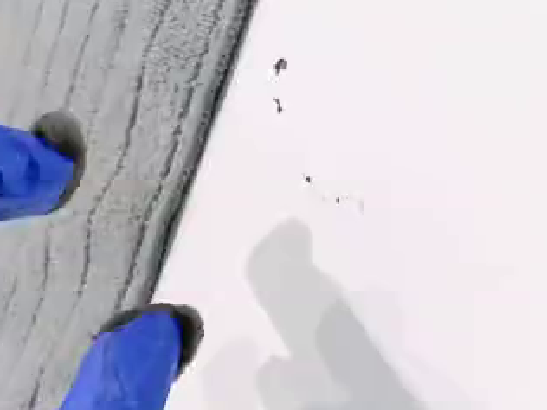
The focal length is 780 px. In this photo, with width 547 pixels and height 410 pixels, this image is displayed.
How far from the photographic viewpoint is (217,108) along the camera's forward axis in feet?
0.568

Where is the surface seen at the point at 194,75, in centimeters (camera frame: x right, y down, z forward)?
(-1.8, -3.0, 17.8)

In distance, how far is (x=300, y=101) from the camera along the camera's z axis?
152 mm

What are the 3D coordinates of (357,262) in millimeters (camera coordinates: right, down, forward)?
(14, 10, 135)

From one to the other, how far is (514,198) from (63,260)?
14.1 centimetres

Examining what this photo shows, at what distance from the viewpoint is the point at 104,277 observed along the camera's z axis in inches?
7.75

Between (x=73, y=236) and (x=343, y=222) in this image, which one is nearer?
(x=343, y=222)

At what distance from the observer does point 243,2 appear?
0.555 feet

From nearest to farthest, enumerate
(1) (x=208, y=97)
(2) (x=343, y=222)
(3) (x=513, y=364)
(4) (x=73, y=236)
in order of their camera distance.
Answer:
1. (3) (x=513, y=364)
2. (2) (x=343, y=222)
3. (1) (x=208, y=97)
4. (4) (x=73, y=236)

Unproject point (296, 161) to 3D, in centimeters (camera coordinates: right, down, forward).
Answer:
(0.4, -0.8, 15.1)

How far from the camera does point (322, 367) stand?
13.8 centimetres

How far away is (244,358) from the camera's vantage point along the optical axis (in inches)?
6.07

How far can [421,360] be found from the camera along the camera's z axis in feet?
0.401

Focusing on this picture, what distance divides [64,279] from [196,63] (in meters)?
0.076

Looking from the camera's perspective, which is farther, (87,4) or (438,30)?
(87,4)

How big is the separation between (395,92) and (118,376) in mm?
65

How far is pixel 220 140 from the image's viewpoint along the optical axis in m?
0.171

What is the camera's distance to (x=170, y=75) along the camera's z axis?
186mm

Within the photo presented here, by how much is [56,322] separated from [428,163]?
0.130m

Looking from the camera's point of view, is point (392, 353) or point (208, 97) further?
point (208, 97)

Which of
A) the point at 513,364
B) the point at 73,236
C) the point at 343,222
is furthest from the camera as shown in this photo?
the point at 73,236

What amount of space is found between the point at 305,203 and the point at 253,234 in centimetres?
1.6

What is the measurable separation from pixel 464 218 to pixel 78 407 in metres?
0.063
